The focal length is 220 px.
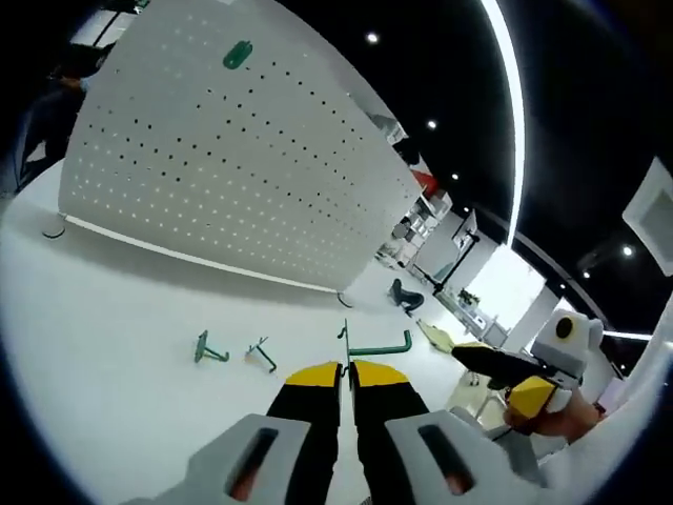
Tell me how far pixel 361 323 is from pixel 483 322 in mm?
3873

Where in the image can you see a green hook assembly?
(379, 349)

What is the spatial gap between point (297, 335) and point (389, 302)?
58.0 centimetres

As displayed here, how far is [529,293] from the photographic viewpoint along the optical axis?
3.96m

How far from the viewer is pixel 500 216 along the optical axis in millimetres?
4253

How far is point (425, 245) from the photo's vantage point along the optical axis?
5185 millimetres

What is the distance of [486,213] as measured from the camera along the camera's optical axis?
449.4 centimetres

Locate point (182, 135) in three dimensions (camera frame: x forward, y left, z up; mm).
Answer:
(203, 210, 162)

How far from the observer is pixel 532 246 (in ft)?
12.29

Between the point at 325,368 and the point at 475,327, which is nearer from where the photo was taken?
the point at 325,368

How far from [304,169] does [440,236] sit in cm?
549.3

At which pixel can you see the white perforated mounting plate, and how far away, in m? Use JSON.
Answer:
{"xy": [231, 168], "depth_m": 0.278}

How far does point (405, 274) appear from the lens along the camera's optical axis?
1887 millimetres

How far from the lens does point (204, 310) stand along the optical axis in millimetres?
263

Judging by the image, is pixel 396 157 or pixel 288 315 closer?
pixel 288 315

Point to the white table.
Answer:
(116,316)

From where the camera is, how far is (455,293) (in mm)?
3528

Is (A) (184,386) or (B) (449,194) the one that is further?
(B) (449,194)

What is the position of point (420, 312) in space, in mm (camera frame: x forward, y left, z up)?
(1040, -390, -276)

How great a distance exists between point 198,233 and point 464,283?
5.84m
